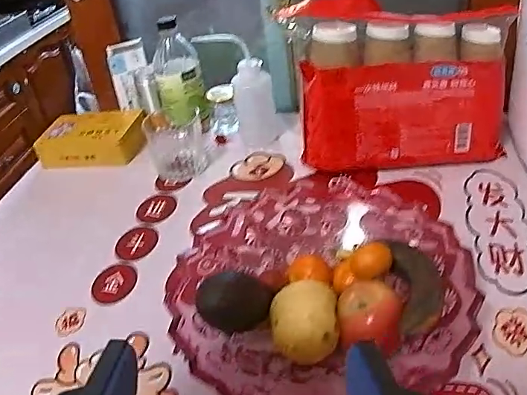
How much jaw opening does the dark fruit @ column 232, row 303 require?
I'd say 65 mm.
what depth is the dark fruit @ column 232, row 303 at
374 mm or so.
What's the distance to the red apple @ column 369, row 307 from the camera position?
The depth is 365 mm.
